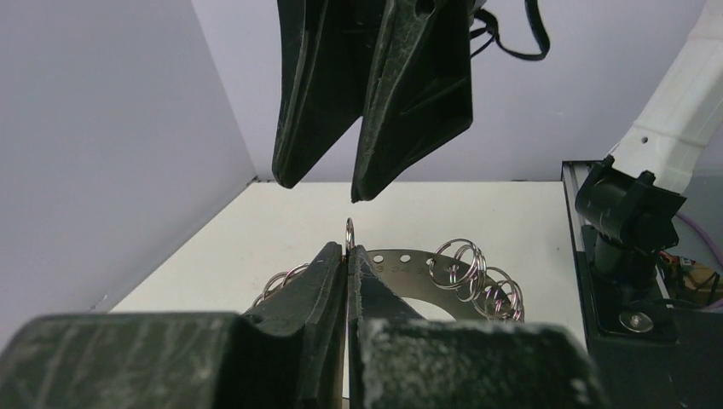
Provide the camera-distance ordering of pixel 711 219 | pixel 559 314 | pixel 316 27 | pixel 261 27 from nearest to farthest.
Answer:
pixel 316 27 → pixel 559 314 → pixel 711 219 → pixel 261 27

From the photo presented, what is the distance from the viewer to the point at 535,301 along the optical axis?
45.9cm

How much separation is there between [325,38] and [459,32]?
6.3 cm

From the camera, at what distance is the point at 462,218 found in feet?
2.08

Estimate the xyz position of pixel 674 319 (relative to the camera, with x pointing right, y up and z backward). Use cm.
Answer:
(34.4, -12.1, -39.7)

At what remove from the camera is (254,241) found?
0.71 meters

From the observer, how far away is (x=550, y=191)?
649 millimetres

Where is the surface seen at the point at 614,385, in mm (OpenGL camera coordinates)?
(249, -172, -355)

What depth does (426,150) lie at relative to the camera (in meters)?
0.18

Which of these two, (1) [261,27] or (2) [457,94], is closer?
(2) [457,94]

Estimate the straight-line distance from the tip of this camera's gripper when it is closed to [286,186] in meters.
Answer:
0.05

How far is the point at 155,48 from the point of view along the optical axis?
70.6cm

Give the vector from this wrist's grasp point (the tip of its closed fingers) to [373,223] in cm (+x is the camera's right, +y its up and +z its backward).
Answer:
(3.0, -1.0, -52.7)

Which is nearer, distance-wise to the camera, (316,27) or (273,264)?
(316,27)

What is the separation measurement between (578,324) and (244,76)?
2.618ft

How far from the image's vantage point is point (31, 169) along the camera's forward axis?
0.54m

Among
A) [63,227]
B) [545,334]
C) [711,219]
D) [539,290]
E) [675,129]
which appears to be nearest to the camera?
[545,334]

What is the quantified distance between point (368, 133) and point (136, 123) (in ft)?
2.26

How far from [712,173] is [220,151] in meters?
0.95

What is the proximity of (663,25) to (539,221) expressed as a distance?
1.111ft

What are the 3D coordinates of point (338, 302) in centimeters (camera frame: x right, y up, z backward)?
(-0.6, -2.7, -10.9)

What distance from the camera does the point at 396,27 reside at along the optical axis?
14.5cm

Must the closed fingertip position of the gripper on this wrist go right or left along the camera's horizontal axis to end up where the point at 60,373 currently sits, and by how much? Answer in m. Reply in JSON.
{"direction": "left", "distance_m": 0.020}

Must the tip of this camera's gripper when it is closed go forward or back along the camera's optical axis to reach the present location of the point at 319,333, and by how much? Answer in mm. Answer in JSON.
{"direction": "back", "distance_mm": 77}

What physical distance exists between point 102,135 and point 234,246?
0.29 m

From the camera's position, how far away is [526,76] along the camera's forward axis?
2.116ft
